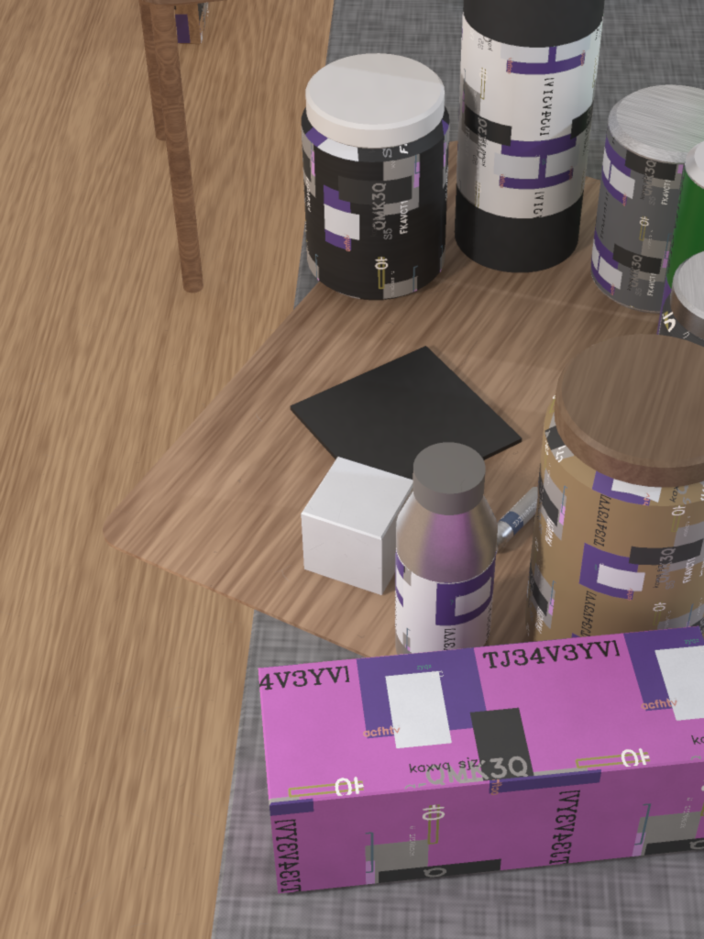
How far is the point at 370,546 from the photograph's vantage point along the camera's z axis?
72.4cm

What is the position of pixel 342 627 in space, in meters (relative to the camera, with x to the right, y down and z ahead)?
(-0.005, 0.075, 0.734)

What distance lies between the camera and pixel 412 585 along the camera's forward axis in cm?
67.0

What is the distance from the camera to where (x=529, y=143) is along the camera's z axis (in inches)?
33.68

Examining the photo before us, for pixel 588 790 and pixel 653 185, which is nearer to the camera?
pixel 588 790

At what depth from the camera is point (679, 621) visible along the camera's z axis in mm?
664

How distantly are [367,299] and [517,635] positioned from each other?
25.7 centimetres

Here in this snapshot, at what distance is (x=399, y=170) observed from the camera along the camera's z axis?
83.5cm

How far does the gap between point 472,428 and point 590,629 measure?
18.2 centimetres

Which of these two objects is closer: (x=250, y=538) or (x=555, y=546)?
(x=555, y=546)

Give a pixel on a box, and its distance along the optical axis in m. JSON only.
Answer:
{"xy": [485, 757], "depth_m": 0.601}

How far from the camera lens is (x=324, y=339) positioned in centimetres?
88.0

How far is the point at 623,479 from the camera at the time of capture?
60.6 centimetres

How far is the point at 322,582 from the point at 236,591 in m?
0.042

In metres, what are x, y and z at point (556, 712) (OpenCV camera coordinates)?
(0.082, 0.097, 0.615)

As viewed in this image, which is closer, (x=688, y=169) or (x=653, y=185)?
(x=688, y=169)

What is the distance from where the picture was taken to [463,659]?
0.634 meters

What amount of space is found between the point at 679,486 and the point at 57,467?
4.513 ft
